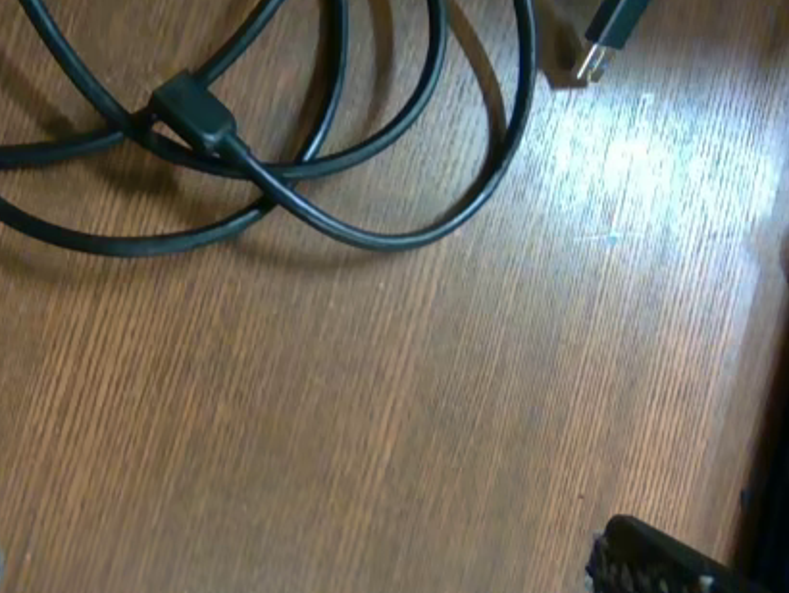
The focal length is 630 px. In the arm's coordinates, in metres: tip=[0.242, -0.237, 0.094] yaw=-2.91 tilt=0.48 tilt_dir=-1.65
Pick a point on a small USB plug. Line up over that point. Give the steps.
Small USB plug: pixel (618, 20)
Where the gripper would land: (253, 428)
Gap right in the picture ≈ 0.123 m
Gap up in the picture ≈ 0.138 m
Picture right, in the arm's axes = (cos(yaw), sin(yaw)) = (cos(-2.91), sin(-2.91)) = (-0.973, -0.230)
Picture up, in the arm's axes = (-sin(yaw), cos(yaw)) = (0.230, -0.973)
Move = gap right * picture right + gap up * picture up = 0.123 * (-0.973, -0.230) + 0.138 * (0.230, -0.973) = (-0.088, -0.163) m
Target = tip + move = (0.242, -0.237) + (-0.088, -0.163) = (0.154, -0.400) m
Distance to move = sqrt((-0.088)^2 + (-0.163)^2) = 0.185 m
Lined up to begin with (within 0.02 m)? 0.185 >= 0.02, so no
